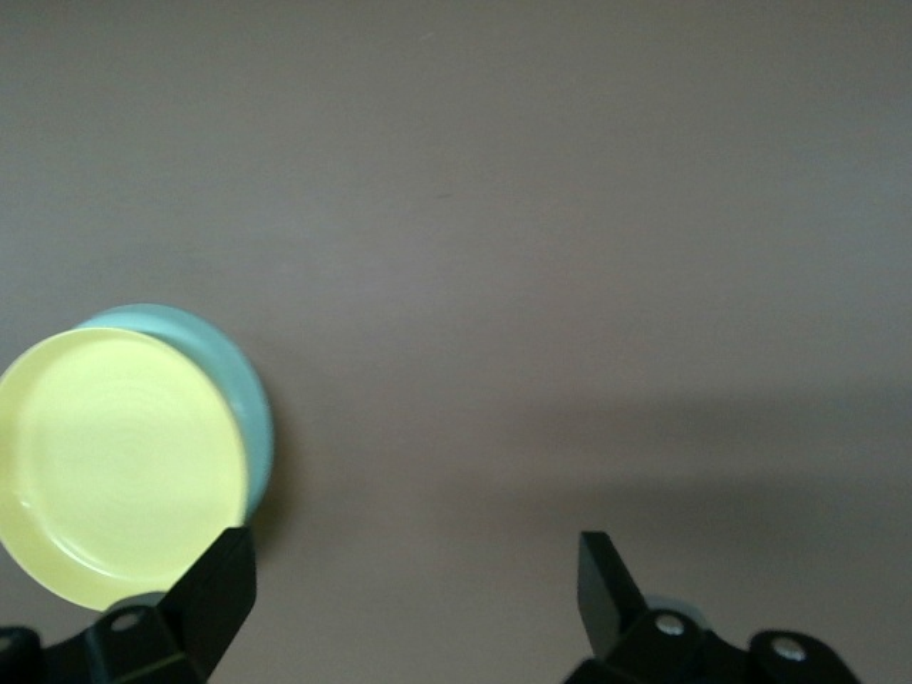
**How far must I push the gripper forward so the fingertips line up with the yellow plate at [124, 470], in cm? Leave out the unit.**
19.4

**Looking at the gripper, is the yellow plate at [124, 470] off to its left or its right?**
left

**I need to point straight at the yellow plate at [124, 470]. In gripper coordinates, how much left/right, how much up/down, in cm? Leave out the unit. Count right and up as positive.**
-20.8, -4.6

